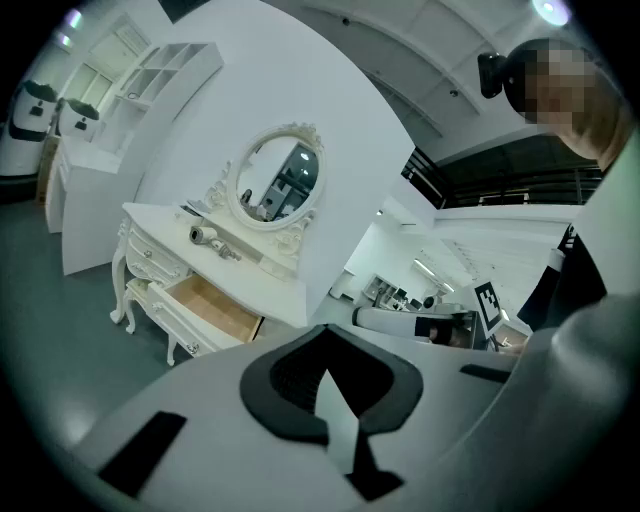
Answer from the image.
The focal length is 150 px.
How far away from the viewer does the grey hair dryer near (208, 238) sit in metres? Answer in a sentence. The camera sees the grey hair dryer near (208, 238) at a depth of 0.59 m.
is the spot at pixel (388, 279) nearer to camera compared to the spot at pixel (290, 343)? nope
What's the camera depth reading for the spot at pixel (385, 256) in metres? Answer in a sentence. From where the picture was taken, the spot at pixel (385, 256) is about 3.91 m away.
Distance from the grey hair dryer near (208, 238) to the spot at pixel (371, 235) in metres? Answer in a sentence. The Euclidean distance from the spot at pixel (371, 235) to the grey hair dryer near (208, 238) measures 3.71 m.
